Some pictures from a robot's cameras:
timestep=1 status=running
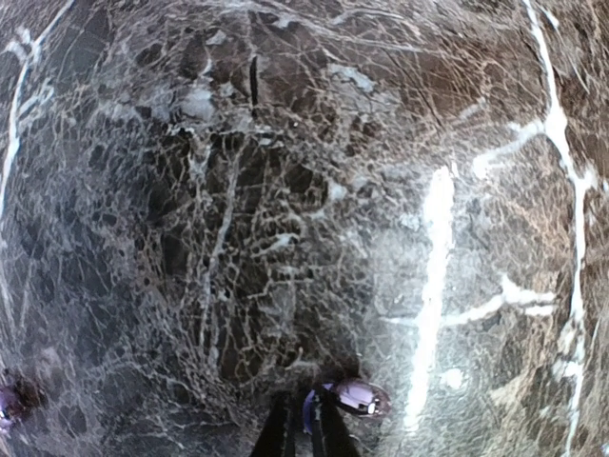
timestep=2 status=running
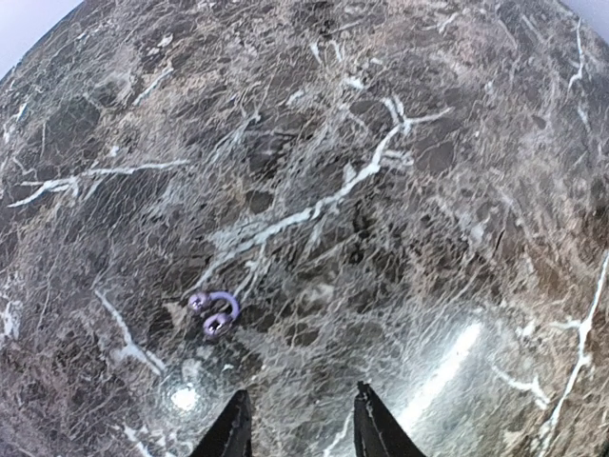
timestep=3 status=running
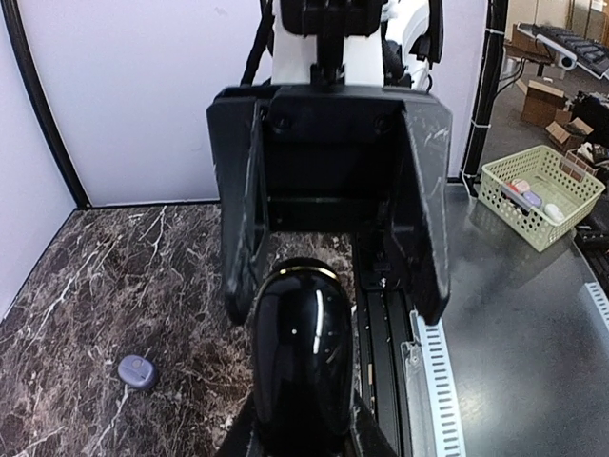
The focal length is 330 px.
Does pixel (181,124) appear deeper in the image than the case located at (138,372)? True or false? True
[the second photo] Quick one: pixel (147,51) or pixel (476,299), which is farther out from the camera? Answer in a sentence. Between pixel (476,299) and pixel (147,51), the greater distance from the camera belongs to pixel (147,51).
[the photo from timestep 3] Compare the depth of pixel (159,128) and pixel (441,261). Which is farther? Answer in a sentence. Between pixel (159,128) and pixel (441,261), the more distant from the lens is pixel (159,128).
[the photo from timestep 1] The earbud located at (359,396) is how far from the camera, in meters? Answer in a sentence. By my estimate, the earbud located at (359,396) is 0.09 metres from the camera.
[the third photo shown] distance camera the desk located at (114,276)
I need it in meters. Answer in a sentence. The camera is separated from the desk located at (114,276) by 0.56 metres.
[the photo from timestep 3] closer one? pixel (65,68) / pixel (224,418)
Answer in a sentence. The nearer to the camera, of pixel (65,68) and pixel (224,418), is pixel (224,418).
